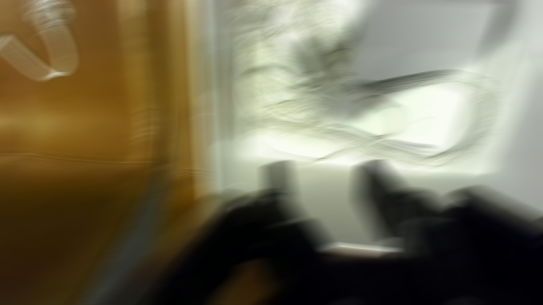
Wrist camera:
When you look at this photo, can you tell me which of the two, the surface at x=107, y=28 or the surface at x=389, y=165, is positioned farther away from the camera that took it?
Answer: The surface at x=389, y=165.
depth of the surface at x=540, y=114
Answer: Roughly 0.382 m.
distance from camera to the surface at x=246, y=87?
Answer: Roughly 0.426 m.
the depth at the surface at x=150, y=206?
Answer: Roughly 0.451 m.
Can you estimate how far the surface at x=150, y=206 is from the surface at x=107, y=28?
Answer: Roughly 0.236 m.
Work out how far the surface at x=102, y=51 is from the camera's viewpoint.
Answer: Roughly 0.416 m.
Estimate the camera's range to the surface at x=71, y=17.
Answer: Roughly 0.400 m.
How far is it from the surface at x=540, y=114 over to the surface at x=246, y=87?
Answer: Roughly 0.348 m.
